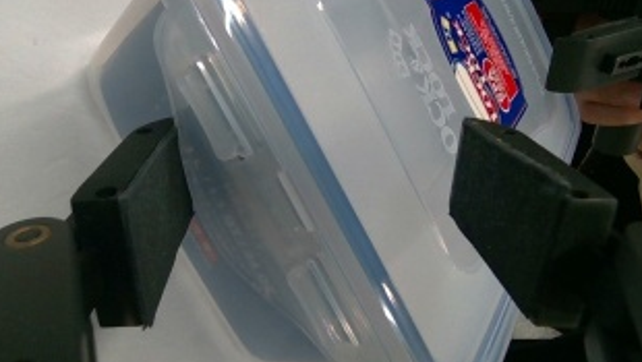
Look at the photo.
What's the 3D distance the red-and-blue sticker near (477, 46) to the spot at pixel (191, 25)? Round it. It comes to 10 cm.
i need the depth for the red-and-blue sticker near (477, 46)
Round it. I'd estimate 15 cm.
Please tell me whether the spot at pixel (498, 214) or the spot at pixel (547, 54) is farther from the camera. I'd go with the spot at pixel (547, 54).
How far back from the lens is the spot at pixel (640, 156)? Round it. That's 30 cm.
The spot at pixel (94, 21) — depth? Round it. Around 13 cm.
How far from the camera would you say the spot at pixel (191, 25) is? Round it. Somewhere near 8 cm.
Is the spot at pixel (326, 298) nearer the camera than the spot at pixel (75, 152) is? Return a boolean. true
